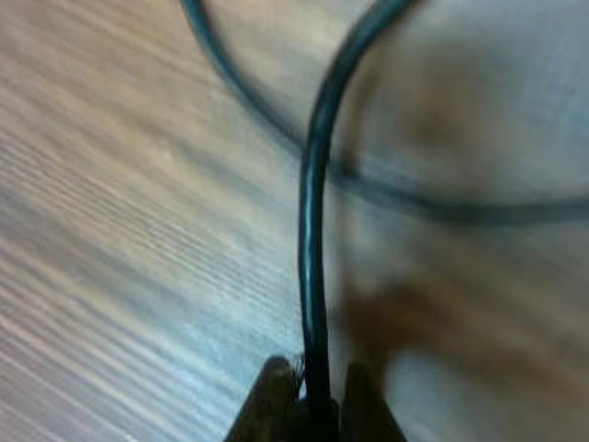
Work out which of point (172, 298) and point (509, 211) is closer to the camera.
Point (509, 211).
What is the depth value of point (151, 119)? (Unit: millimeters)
115 millimetres.
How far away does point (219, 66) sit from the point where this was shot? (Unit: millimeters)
109 millimetres.
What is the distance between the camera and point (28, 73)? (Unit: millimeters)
122 millimetres.
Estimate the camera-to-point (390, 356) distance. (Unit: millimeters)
109 millimetres.
